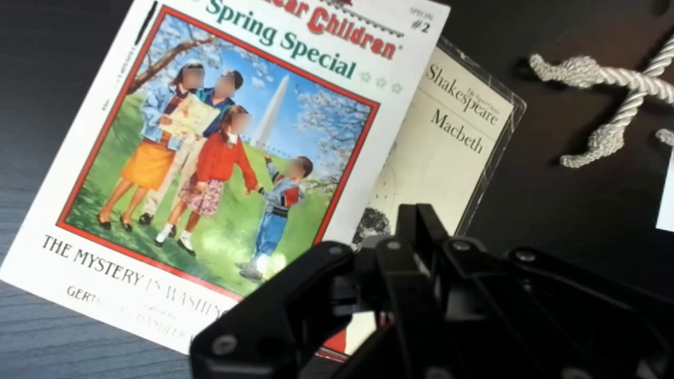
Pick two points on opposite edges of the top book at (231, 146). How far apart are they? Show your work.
True span ≈ 13.8 cm
Endpoints: (92, 85), (365, 205)
Span in pixels = sqrt((365 - 92)^2 + (205 - 85)^2) = 298 px
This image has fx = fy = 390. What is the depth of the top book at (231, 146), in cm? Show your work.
Distance from the camera = focal length * true span / span in pixels = 390 * 13.8 / 298 = 18.1 cm
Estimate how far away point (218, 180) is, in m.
0.184
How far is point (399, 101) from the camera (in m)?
0.193
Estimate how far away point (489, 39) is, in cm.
25.9
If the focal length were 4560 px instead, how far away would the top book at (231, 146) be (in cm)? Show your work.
Distance from the camera = focal length * true span / span in pixels = 4560 * 13.8 / 298 = 211.2 cm
